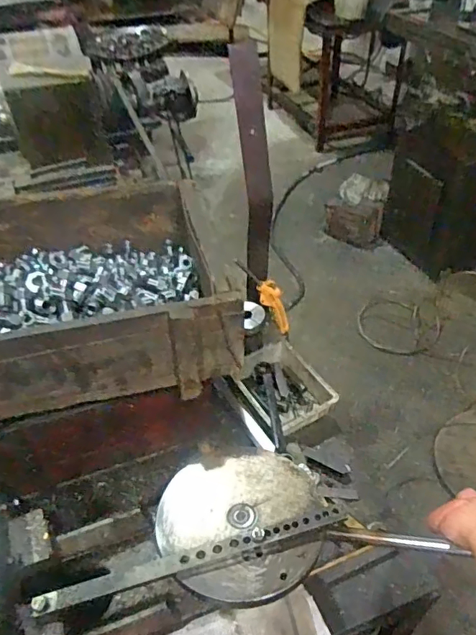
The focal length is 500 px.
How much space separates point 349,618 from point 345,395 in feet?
4.260

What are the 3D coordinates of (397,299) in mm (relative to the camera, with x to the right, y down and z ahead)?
(719, -58, 2231)

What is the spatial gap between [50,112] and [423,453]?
1.400 metres

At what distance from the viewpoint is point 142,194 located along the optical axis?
2.694ft

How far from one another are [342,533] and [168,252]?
0.518m

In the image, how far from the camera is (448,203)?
2.271 m

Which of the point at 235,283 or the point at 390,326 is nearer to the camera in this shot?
the point at 235,283

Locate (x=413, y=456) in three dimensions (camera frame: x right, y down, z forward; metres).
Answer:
(0.598, 0.475, 1.586)

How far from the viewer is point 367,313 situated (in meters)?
2.211

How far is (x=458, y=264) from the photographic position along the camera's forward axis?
2.356 meters

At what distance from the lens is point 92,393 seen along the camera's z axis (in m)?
0.635

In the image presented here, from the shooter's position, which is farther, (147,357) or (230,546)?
(147,357)

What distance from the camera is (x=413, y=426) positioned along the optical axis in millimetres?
1691

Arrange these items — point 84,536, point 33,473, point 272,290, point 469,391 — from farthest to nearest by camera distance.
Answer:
point 469,391
point 272,290
point 33,473
point 84,536

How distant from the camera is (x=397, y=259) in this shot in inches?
94.74

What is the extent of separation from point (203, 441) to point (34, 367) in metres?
0.322

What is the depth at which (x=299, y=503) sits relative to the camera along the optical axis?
55.3 cm

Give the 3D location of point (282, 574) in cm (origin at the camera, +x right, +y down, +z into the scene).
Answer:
(4.8, 27.6, 48.8)

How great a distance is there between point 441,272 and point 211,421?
185.9cm

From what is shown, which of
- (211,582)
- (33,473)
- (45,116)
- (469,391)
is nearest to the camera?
(211,582)

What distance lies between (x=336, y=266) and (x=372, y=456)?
1042 mm

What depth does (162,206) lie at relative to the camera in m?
0.833

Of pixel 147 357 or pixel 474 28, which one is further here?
pixel 474 28
